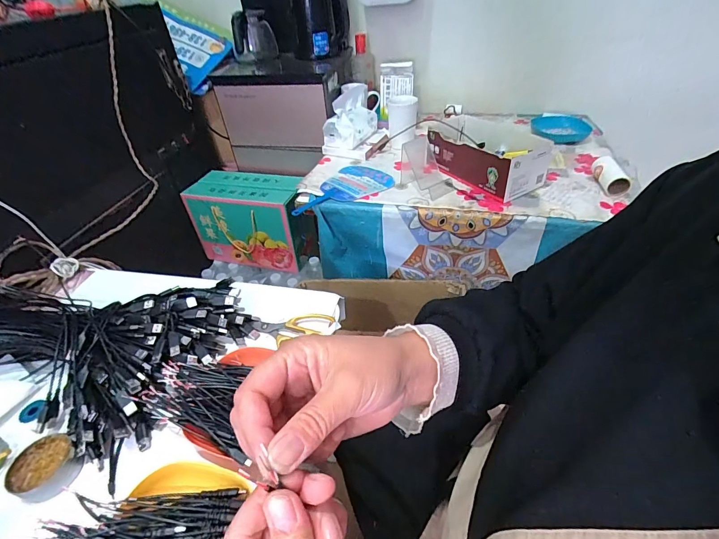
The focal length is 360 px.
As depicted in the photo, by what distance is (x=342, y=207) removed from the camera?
0.78 m

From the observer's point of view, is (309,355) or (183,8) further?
(183,8)

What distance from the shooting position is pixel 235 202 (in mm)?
958

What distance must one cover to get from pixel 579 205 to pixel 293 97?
716 millimetres

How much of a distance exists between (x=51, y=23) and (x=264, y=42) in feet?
1.50

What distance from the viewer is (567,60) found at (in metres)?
1.06

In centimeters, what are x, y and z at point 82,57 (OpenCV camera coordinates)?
(-55.2, -42.2, 71.2)

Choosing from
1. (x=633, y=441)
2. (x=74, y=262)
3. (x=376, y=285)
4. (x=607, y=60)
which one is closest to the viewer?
(x=633, y=441)

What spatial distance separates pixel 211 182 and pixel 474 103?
2.686 feet

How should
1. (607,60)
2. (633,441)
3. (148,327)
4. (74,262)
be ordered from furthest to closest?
1. (607,60)
2. (74,262)
3. (148,327)
4. (633,441)

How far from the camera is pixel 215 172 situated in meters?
1.08

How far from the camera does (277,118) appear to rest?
951 millimetres

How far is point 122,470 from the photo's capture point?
0.40m

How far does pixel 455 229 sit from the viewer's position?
0.75 m

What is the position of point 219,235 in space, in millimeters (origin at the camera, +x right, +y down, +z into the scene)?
(-414, -101, 1059)

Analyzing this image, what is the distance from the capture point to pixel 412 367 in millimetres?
252

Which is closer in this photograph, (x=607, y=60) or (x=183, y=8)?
(x=183, y=8)

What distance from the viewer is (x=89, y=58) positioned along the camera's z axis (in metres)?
0.72

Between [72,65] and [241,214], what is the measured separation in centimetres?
44.4

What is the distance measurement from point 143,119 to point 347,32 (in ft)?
1.96

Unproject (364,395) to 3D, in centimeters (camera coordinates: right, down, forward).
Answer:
(0.3, 7.4, 21.1)

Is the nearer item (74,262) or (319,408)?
(319,408)

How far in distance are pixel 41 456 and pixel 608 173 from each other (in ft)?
3.35
